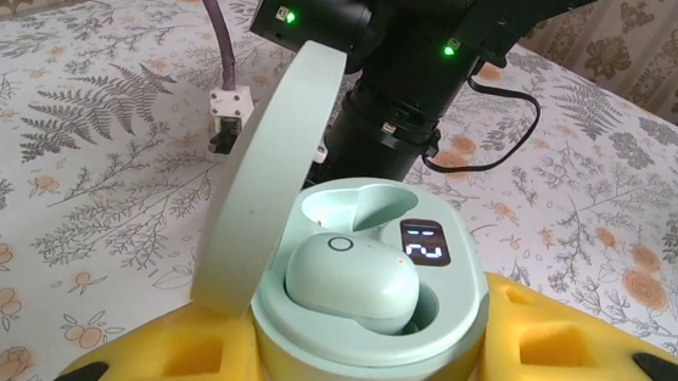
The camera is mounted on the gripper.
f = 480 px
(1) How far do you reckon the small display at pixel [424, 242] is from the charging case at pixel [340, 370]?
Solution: It's about 3.1 centimeters.
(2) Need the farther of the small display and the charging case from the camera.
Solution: The small display is more distant.
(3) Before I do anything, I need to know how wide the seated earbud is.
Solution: My estimate is 1.3 centimeters.
